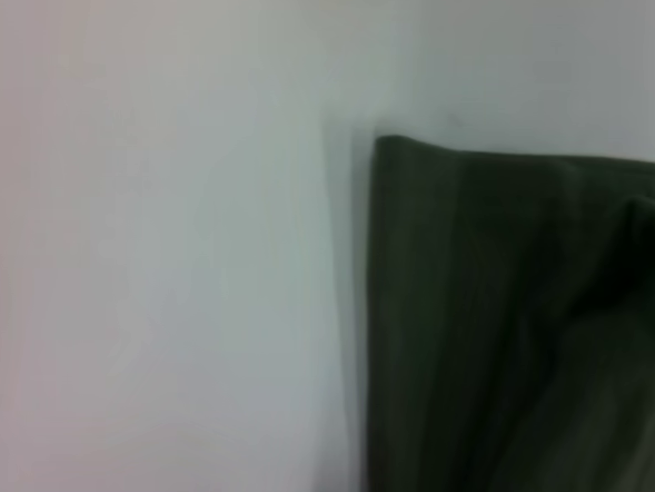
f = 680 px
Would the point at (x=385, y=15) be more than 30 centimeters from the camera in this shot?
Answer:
No.
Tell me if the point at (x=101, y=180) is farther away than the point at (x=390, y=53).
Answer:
No.
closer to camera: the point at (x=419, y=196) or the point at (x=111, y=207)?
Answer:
point at (x=111, y=207)
